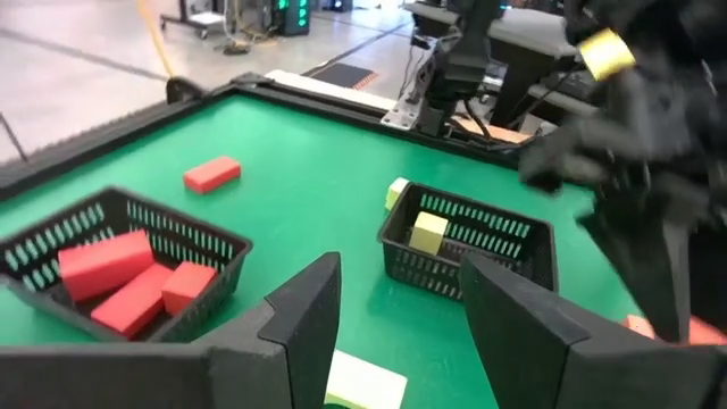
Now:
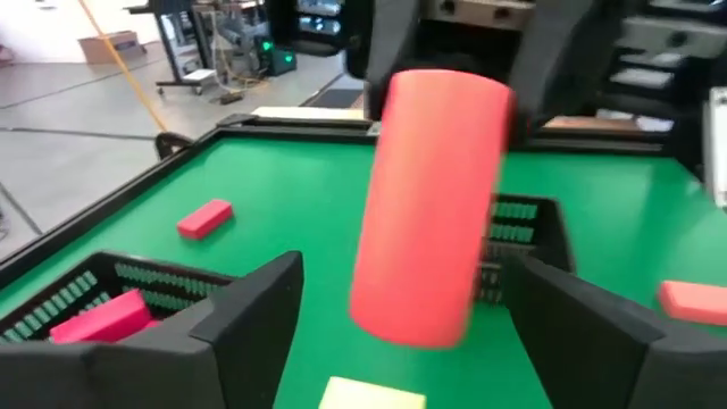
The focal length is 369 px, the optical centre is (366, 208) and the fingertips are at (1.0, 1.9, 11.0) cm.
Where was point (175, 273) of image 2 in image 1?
[185, 223]
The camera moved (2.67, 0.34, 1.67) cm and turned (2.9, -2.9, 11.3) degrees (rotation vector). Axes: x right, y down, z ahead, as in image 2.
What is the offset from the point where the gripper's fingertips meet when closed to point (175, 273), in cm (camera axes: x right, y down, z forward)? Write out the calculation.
In image 1: (185, 223)
Lens distortion: small
Without the rotation = (185, 223) rotated by (-2.9, 2.9, -11.3) degrees = (215, 274)
Parallax in x = 215 - 175 = 40 px
Pixels from centre = 215 - 366 = -151 px
Depth = (focal length * move right - pixels from centre * move ahead) / parallax = (369 * 2.67 - (-151) * 1.67) / 40 = (985.23 - (-252.17)) / 40 = 1237.4 / 40 = 30.9 cm
Right of the camera ~ -16.1 cm
Down from the camera ~ 5.5 cm
From the fingertips = (right, down, depth) - fingertips = (-16.1, 5.5, 30.9) - (1.0, 1.9, 11.0) = (-17.1, 3.6, 19.9) cm
Between the fingers? no
